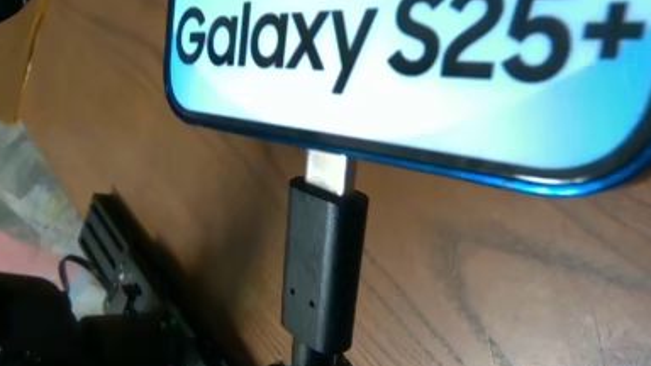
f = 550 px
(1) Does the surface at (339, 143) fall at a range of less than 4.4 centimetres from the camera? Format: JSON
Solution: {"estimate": false}
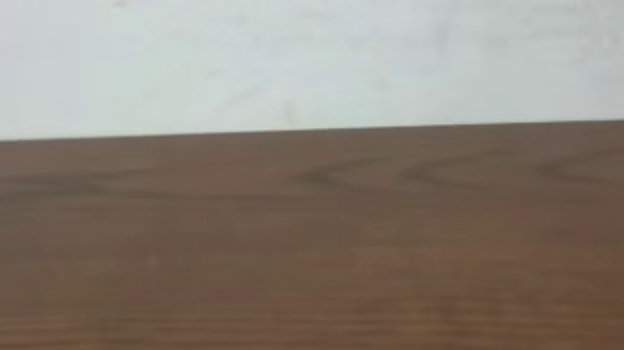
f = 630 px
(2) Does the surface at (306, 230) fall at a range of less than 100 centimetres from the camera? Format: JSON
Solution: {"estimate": true}
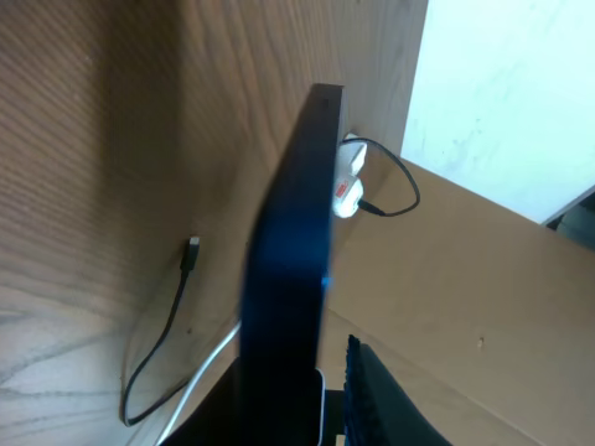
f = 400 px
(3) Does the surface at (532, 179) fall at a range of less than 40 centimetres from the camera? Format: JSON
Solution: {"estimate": false}
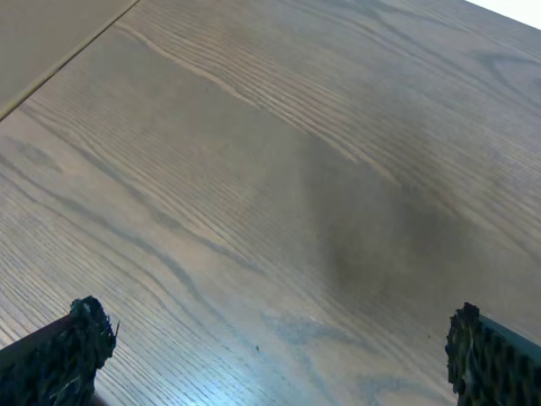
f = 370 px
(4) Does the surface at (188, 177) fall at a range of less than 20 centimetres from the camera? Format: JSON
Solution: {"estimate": false}
